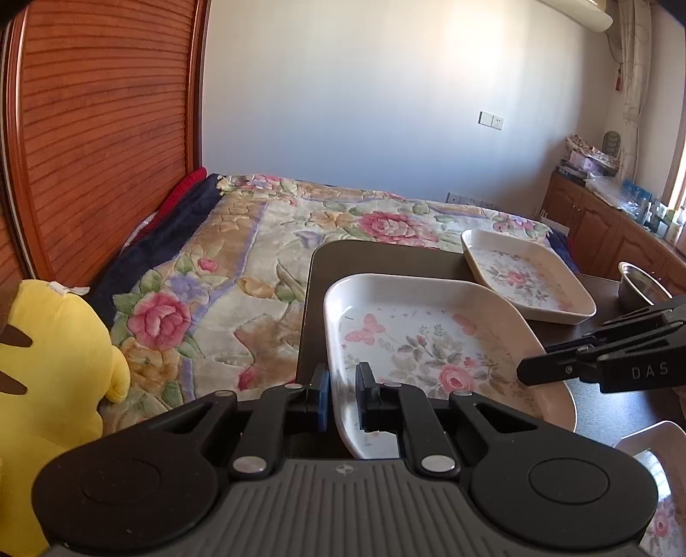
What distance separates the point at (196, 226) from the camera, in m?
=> Approx. 0.768 meters
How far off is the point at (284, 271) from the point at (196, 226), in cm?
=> Approx. 28.5 centimeters
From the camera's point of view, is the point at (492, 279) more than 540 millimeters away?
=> No
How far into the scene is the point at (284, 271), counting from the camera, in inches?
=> Approx. 28.7 inches
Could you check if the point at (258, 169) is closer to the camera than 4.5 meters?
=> Yes
